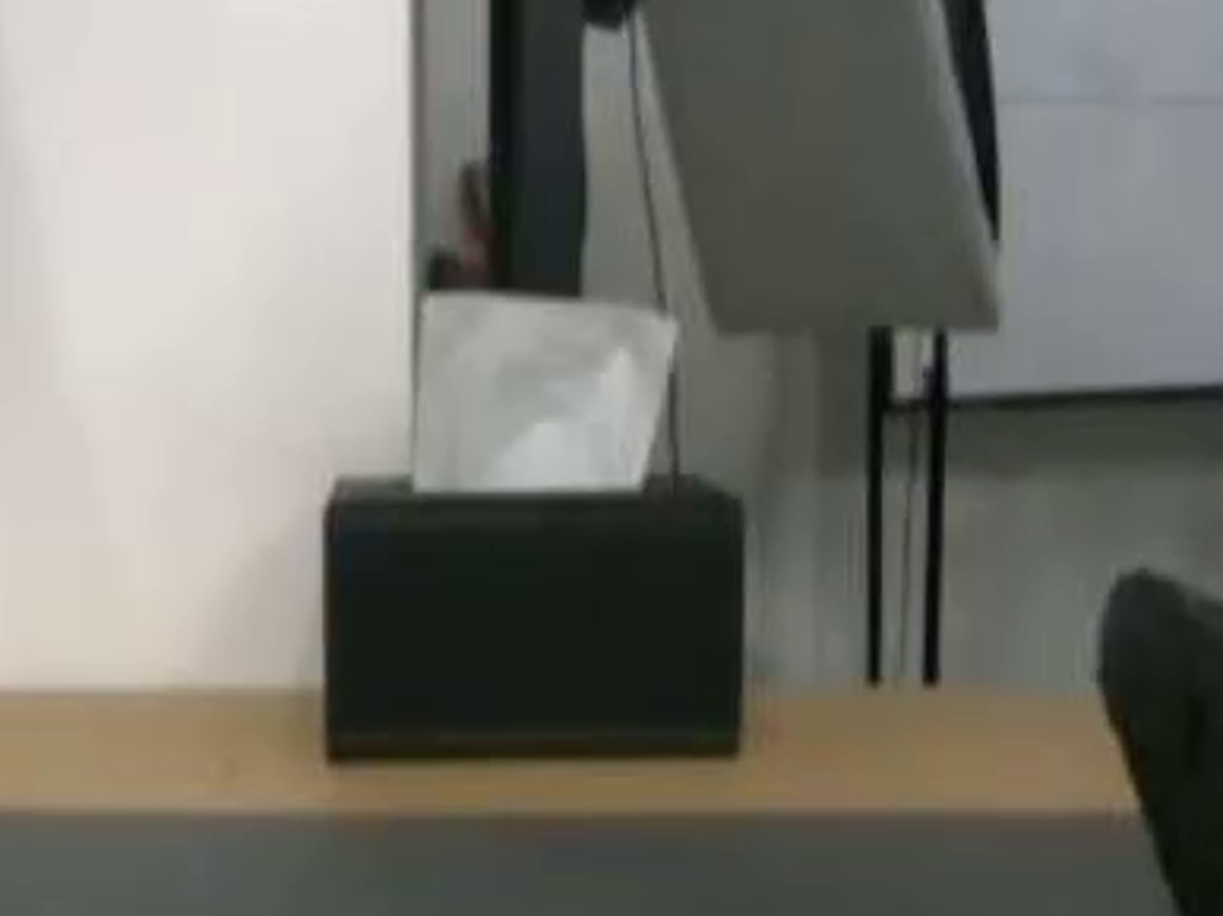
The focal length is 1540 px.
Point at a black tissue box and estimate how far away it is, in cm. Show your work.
Pixel: (500, 623)
Edges: (327, 620), (744, 620)
Size in pixels = 744 - 327 = 417 px
True size: about 19.5 cm
Distance from the camera = focal length * true size / size in pixels = 1540 * 19.5 / 417 = 72.0 cm
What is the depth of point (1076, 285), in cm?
271.3
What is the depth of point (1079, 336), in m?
2.714
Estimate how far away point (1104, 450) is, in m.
2.871
